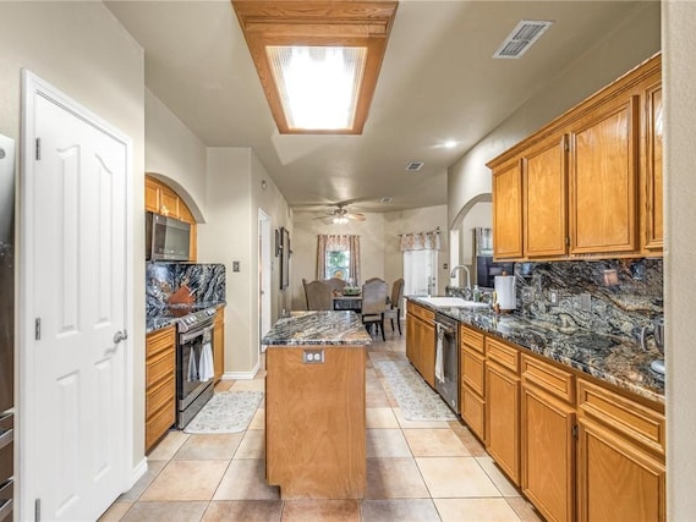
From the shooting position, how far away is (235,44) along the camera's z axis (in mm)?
2096

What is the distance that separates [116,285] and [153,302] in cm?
168

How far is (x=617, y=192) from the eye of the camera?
171cm

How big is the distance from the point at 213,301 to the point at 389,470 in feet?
8.34

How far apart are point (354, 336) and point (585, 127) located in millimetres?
1665

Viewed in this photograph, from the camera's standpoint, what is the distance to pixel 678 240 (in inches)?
25.5

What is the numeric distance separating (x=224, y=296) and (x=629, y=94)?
3698mm

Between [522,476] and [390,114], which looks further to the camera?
[390,114]

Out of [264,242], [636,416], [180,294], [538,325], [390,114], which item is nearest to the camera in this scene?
[636,416]

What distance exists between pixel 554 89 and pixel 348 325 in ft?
7.39

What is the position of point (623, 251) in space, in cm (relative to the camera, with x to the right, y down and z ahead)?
(126, -5, 167)

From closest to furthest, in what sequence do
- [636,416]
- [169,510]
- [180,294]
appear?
[636,416], [169,510], [180,294]

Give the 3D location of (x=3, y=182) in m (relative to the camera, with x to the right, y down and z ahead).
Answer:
(-1.16, -0.26, 1.16)

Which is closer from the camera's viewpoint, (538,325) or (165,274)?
(538,325)

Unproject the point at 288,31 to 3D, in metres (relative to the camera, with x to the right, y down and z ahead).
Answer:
(-0.31, -1.16, 1.78)

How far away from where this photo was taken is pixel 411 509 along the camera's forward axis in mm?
1912

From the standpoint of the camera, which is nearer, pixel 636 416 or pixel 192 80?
pixel 636 416

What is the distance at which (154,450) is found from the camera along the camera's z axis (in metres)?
2.44

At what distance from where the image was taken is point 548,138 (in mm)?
2229

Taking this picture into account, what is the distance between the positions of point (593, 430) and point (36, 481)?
2.19 meters

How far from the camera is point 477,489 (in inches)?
82.1

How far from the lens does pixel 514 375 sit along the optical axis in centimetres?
202

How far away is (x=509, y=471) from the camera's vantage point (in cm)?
207
